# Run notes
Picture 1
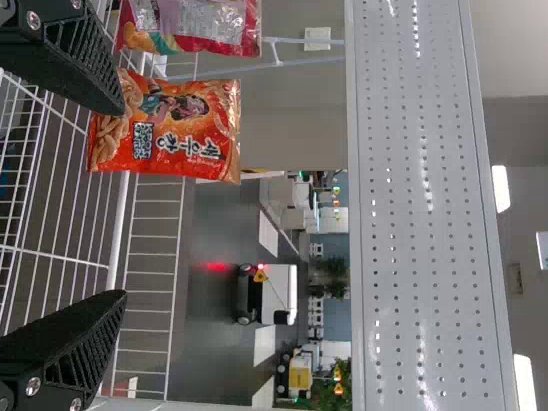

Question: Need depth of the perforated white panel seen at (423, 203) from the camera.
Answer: ~53.8 centimetres

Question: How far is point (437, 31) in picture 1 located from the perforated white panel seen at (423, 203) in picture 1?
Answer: ~27.8 centimetres

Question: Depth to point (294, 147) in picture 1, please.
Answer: ~211.2 centimetres

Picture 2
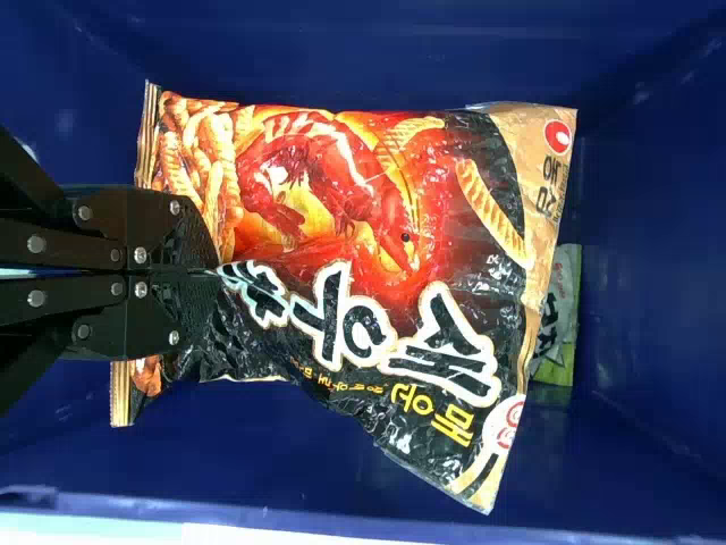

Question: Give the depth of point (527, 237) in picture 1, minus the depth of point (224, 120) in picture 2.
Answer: 214.3 centimetres

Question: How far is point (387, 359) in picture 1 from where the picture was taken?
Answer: ~49.5 centimetres

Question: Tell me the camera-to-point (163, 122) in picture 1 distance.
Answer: ~55.2 centimetres

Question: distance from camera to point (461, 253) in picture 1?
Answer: ~51.6 centimetres

